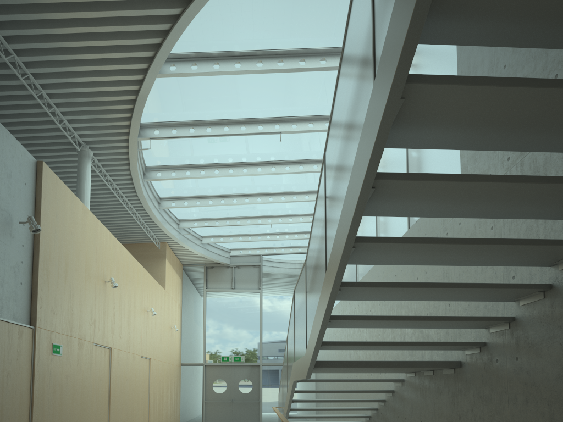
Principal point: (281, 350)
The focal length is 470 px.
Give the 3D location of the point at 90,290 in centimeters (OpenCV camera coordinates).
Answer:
(-303, -96, 743)

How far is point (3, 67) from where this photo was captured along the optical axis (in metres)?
5.70

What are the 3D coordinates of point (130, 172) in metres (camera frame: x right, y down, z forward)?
(-2.86, -3.36, 8.82)

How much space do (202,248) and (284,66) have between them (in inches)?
349

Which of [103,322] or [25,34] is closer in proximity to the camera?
[25,34]

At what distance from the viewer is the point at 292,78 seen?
7.11 meters

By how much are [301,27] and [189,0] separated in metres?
1.70

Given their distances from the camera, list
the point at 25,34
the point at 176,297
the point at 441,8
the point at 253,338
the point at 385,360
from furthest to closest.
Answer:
1. the point at 253,338
2. the point at 176,297
3. the point at 385,360
4. the point at 25,34
5. the point at 441,8

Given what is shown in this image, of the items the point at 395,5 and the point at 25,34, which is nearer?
the point at 395,5

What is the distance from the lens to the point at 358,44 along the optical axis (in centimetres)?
237

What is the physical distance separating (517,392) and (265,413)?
511 inches

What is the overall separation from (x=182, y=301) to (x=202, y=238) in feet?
8.52

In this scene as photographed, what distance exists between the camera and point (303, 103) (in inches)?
306

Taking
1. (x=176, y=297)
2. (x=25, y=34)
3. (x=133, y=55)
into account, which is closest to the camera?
(x=25, y=34)

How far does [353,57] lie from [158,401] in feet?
36.4

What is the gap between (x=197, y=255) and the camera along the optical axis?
50.2 ft

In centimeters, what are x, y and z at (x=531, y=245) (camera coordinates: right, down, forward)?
(149, -63, 278)

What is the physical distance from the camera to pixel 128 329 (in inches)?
378

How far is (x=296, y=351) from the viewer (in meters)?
6.06

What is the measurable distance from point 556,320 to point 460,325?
0.86m

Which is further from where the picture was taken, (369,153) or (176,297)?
(176,297)

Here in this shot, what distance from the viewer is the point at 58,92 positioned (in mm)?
6214

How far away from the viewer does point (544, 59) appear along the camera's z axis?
11.0ft
